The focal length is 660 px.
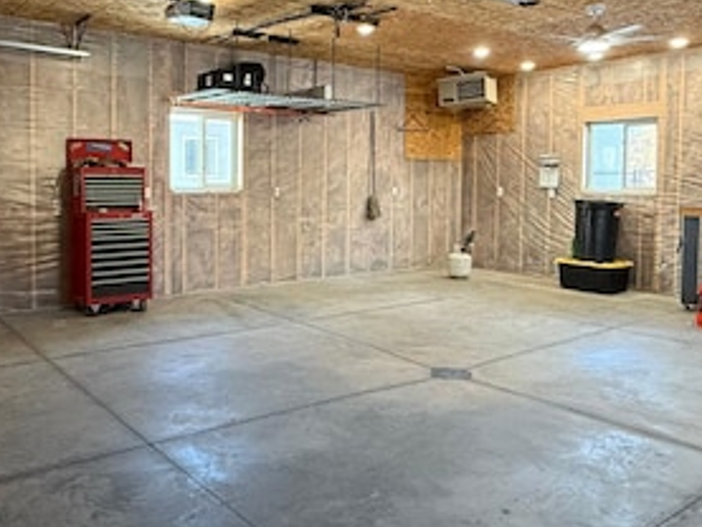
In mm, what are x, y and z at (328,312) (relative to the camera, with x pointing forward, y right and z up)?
(6505, -263, -448)

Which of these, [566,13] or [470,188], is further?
[470,188]

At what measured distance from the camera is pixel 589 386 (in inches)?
173

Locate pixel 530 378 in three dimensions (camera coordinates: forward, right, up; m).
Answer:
(4.51, 1.13, -0.72)

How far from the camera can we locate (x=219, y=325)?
5.82m

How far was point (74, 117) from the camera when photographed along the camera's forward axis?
616cm

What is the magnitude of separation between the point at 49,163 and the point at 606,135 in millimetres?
6557

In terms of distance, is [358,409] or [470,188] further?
[470,188]

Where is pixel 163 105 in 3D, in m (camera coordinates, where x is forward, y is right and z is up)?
(6.77, -2.03, 1.72)

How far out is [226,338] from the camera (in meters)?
5.36

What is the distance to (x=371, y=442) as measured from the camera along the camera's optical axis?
3.37 m

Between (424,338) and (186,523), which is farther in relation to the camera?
(424,338)

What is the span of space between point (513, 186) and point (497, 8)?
4000 mm

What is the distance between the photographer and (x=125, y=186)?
614 centimetres

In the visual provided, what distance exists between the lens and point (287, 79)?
26.4ft

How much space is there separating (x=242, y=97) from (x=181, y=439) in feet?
12.1

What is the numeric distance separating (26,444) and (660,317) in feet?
18.8

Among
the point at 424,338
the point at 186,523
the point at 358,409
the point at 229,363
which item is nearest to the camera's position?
the point at 186,523

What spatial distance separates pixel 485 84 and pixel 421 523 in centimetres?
701

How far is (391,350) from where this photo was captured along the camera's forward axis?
16.8 feet

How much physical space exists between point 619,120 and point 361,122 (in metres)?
3.16

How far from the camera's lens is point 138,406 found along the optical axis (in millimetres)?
3734

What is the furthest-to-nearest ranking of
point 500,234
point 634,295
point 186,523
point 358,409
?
1. point 500,234
2. point 634,295
3. point 358,409
4. point 186,523
